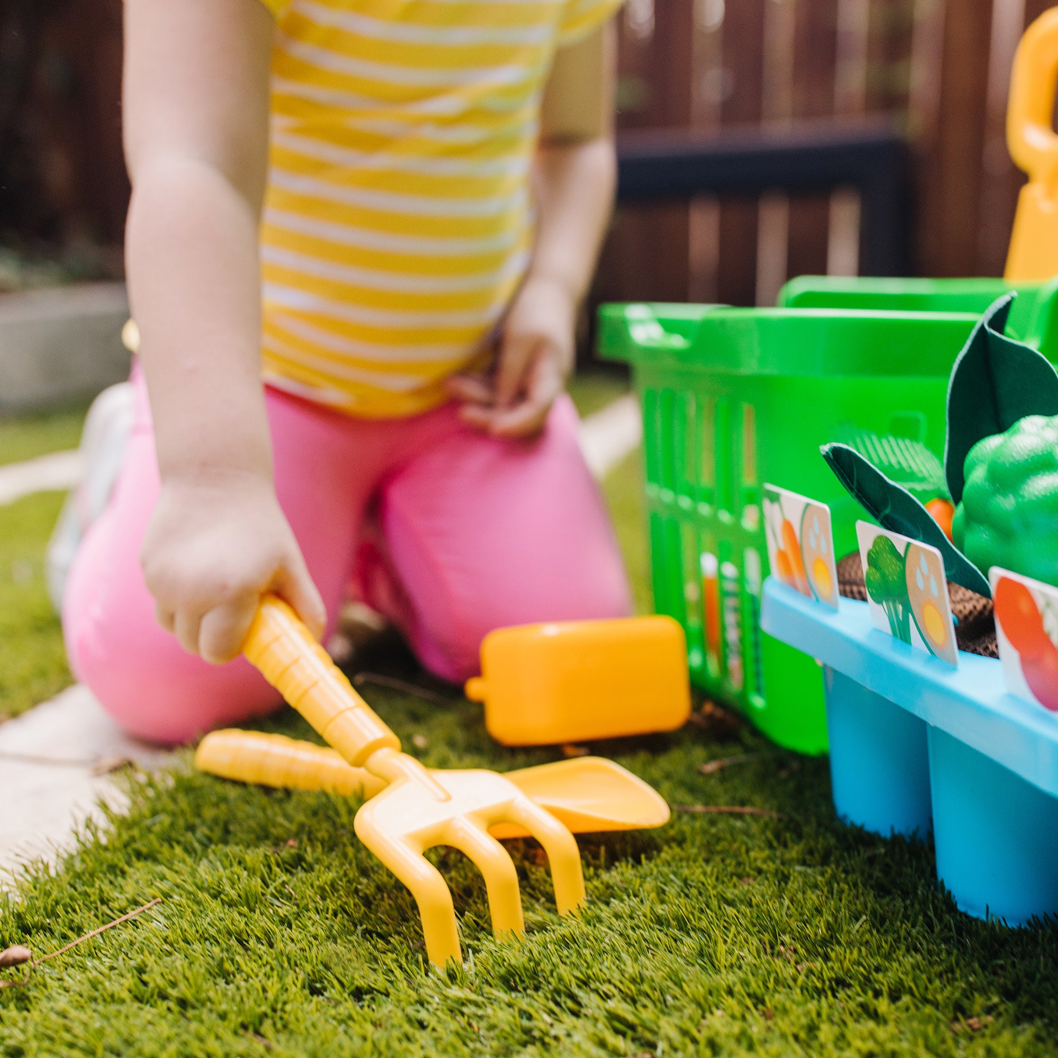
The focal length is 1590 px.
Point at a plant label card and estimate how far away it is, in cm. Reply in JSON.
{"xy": [908, 590], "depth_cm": 51.0}
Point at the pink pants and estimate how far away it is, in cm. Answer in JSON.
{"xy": [371, 534], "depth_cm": 88.7}
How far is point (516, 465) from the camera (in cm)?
85.4
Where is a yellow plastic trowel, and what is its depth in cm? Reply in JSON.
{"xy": [544, 784], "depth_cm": 62.7}
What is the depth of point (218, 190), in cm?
60.7
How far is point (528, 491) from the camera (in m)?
0.849
